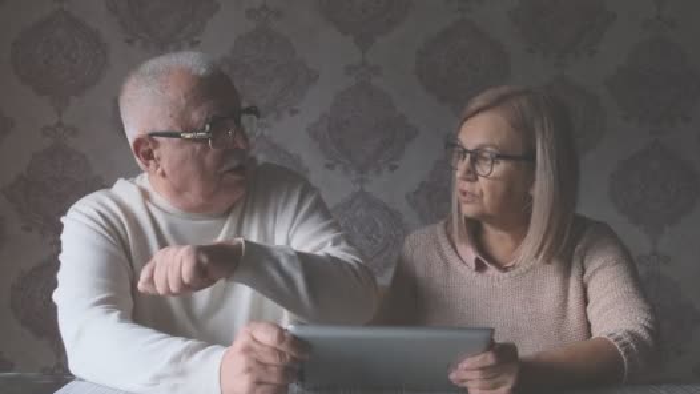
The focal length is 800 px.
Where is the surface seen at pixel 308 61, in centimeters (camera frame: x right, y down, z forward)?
(-12, -37, 220)

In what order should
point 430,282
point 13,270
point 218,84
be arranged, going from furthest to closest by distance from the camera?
1. point 13,270
2. point 430,282
3. point 218,84

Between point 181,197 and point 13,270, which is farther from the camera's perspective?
point 13,270

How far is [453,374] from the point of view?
0.99 m

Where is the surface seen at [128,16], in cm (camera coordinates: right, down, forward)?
(-60, -49, 217)

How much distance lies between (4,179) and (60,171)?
0.49 ft

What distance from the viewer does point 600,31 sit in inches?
88.0

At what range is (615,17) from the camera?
7.33ft

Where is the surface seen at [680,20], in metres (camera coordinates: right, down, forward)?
(0.93, -0.50, 2.24)

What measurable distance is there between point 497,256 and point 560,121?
0.92 ft

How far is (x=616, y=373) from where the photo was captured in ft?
3.76

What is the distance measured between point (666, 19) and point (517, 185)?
1.10m

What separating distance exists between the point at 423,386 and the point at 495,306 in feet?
1.67

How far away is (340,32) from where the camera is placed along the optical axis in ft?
7.25

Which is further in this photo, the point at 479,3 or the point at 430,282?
the point at 479,3

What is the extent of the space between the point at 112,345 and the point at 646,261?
1.68m

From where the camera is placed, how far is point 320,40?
7.23 ft

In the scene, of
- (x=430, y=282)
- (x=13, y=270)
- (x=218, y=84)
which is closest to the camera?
(x=218, y=84)

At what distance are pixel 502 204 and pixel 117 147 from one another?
1.18 meters

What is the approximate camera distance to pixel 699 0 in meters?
2.25

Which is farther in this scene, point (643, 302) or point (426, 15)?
point (426, 15)

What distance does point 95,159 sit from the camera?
2.18m

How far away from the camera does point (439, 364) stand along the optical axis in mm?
979
